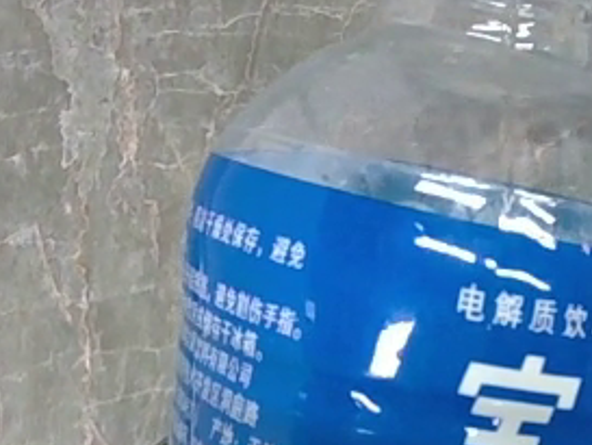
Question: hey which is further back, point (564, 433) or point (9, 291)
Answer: point (9, 291)

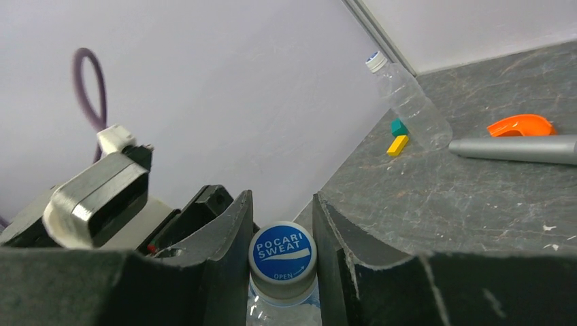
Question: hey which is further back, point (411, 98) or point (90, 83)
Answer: point (90, 83)

